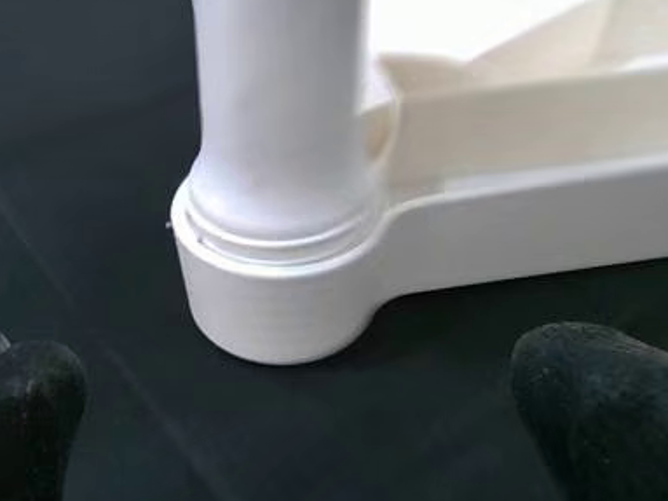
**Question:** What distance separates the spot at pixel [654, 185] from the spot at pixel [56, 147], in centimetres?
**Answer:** 21.5 cm

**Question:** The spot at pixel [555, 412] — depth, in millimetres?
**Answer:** 95 mm

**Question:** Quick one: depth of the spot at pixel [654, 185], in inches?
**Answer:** 8.5 in

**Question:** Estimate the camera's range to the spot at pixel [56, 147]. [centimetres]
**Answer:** 27.8 cm

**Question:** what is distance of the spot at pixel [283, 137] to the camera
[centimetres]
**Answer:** 16.7 cm

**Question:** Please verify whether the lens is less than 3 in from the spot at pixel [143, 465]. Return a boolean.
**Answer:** False

